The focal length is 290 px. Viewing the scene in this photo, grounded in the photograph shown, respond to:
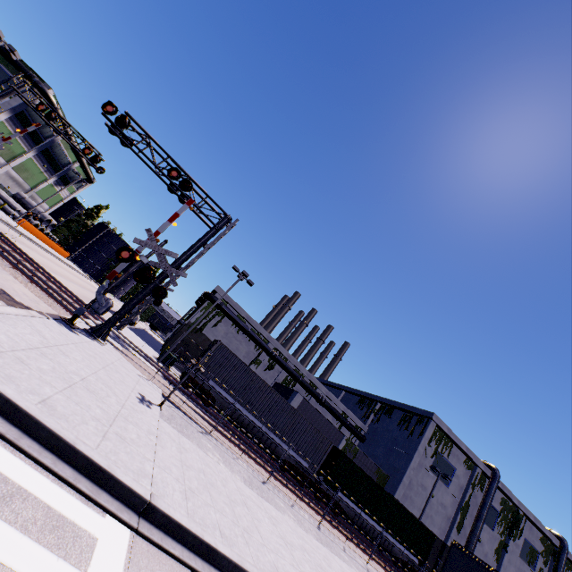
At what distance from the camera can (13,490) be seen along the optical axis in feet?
11.4

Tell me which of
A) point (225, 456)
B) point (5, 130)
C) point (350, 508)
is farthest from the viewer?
point (5, 130)

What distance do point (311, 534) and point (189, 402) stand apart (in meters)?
9.14

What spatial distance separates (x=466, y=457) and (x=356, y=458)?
53.6ft

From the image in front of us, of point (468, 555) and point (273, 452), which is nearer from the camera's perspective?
point (468, 555)

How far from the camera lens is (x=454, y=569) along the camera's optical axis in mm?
13594

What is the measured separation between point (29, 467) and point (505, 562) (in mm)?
57073

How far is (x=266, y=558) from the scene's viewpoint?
21.3ft

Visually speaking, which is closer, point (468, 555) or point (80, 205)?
point (468, 555)

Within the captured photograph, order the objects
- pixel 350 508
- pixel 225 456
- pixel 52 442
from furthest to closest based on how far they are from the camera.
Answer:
pixel 350 508 → pixel 225 456 → pixel 52 442

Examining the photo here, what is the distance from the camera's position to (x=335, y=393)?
56.4 m

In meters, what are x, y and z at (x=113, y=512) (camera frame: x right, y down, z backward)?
(-2.63, 3.45, -4.36)

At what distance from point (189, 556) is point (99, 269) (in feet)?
272

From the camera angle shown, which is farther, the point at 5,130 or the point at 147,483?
the point at 5,130

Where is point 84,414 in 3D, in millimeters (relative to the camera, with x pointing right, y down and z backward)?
(-4118, 2621, -5844)

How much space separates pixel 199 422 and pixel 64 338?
26.3ft

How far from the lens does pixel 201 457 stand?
372 inches

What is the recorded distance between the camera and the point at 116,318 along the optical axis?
13234 mm

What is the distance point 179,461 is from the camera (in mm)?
7555

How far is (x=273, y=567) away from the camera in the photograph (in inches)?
249

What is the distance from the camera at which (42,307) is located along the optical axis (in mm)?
11805

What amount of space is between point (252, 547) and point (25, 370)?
6.09m

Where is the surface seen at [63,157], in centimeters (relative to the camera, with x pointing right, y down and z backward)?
(-3730, -2154, -4803)
